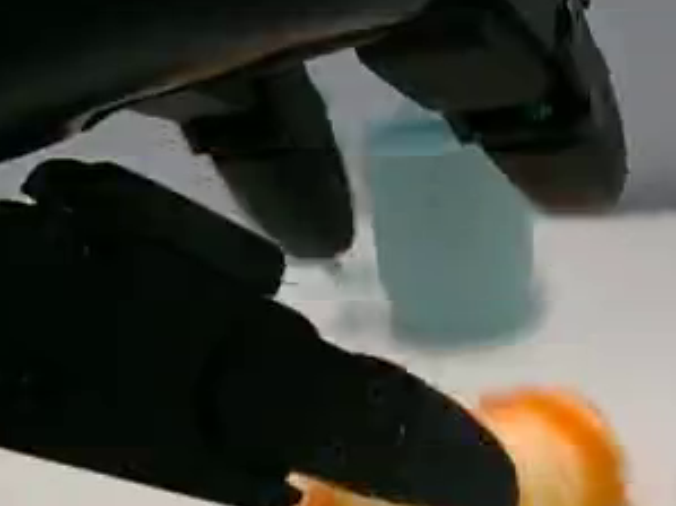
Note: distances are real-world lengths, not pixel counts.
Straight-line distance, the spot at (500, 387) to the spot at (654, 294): 10.8cm.
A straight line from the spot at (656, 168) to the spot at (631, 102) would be 4.6cm long.
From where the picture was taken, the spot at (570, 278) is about 45.2cm away.
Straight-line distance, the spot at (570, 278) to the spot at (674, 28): 18.3cm.
